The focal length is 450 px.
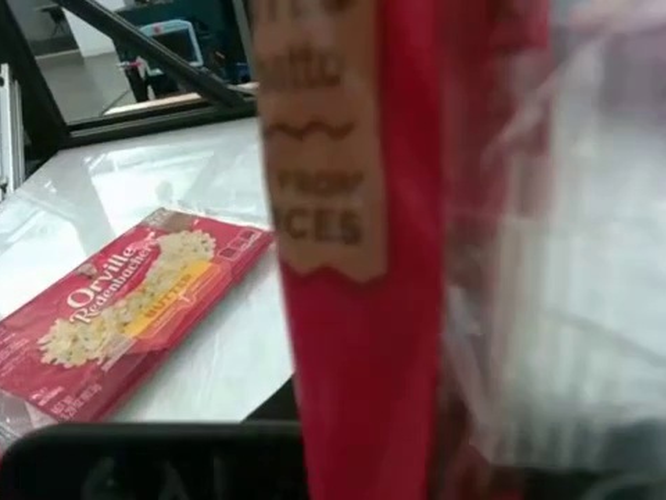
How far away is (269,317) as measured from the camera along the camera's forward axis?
23.7 centimetres

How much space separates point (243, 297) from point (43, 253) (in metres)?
0.18

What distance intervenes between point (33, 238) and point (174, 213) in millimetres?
130

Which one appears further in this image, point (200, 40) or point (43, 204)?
point (200, 40)

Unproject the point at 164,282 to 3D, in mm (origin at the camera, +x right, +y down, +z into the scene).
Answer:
(-95, 18, 251)

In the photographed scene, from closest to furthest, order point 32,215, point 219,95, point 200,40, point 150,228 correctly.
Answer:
point 150,228 < point 32,215 < point 219,95 < point 200,40

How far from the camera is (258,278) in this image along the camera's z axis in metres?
0.27

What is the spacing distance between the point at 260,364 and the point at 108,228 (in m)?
0.20

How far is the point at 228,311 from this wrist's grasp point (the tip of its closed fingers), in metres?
0.15

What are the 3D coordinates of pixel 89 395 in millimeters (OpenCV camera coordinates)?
(-107, 63, 193)

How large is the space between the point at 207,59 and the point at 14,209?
2206mm

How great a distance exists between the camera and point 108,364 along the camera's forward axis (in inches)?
8.10

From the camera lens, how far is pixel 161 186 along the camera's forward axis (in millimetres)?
394

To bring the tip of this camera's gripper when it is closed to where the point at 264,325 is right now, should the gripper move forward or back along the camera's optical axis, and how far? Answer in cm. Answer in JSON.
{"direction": "forward", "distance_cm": 12.3}

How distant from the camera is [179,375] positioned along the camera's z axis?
0.21 metres

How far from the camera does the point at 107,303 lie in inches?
9.55

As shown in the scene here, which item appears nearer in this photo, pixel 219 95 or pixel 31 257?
pixel 31 257

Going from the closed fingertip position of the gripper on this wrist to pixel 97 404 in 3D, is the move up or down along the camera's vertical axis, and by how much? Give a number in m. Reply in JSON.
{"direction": "down", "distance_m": 0.048}

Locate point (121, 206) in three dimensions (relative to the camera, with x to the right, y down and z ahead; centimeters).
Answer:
(-17.8, -3.7, 37.4)

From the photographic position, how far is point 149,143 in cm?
49.3

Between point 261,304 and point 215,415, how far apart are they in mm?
70

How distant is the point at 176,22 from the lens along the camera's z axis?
7.121ft

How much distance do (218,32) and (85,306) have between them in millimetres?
2381

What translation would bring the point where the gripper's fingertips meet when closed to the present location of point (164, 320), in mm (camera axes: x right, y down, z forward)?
(-95, 17, 117)

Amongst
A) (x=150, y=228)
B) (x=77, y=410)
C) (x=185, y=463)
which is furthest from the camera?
(x=150, y=228)

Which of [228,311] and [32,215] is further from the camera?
[32,215]

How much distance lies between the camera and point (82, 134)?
0.53 m
